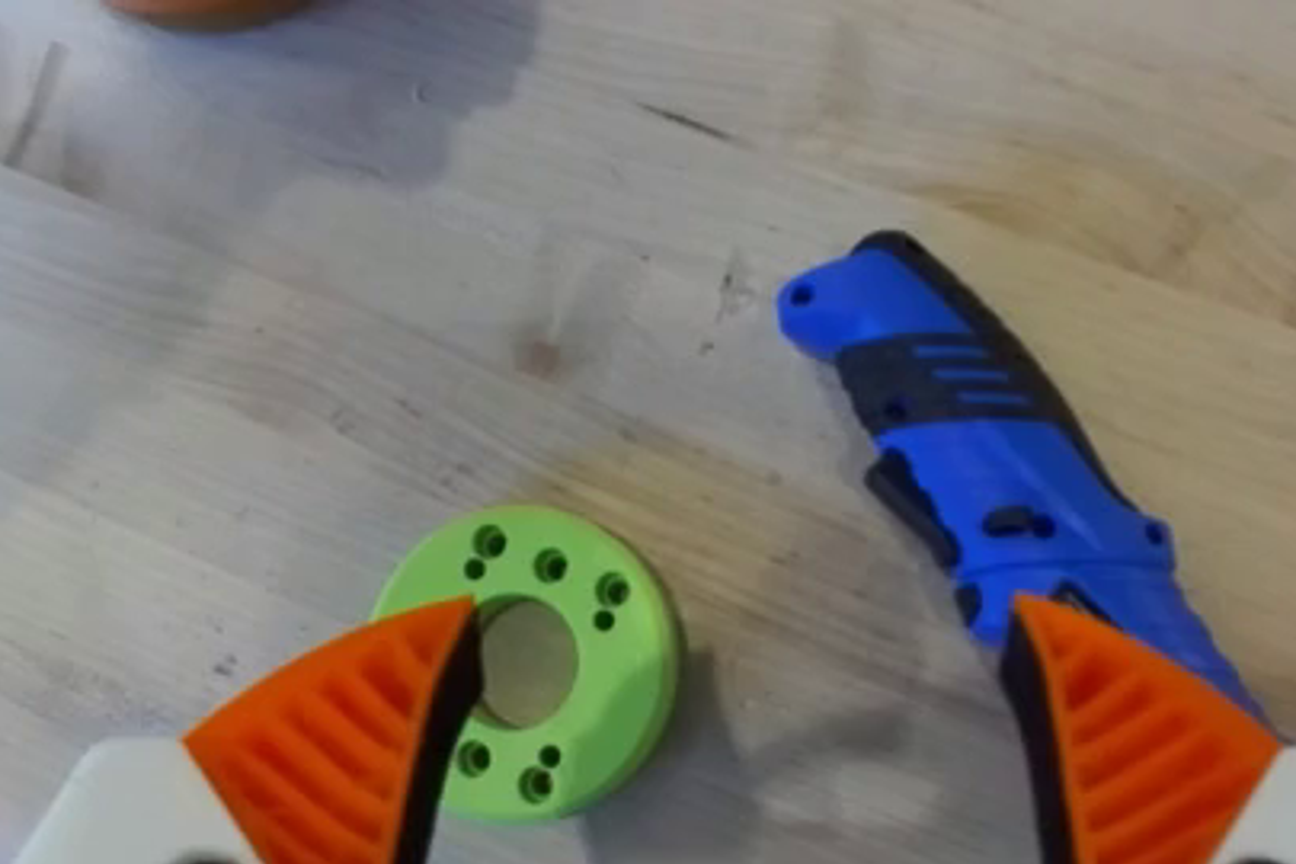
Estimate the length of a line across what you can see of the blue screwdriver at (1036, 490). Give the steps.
Real size: about 4.9 cm
Edge pixels: (936, 562), (1092, 451)
Apparent size = sqrt((1092 - 936)^2 + (562 - 451)^2) = 191 px
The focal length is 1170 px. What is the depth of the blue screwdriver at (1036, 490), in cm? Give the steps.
Distance from the camera = focal length * real size / apparent size = 1170 * 4.9 / 191 = 30.0 cm
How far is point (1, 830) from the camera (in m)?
0.359
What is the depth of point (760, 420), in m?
0.341
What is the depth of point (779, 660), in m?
0.332
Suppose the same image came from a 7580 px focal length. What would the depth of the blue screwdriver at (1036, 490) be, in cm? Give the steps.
Distance from the camera = focal length * real size / apparent size = 7580 * 4.9 / 191 = 194.5 cm
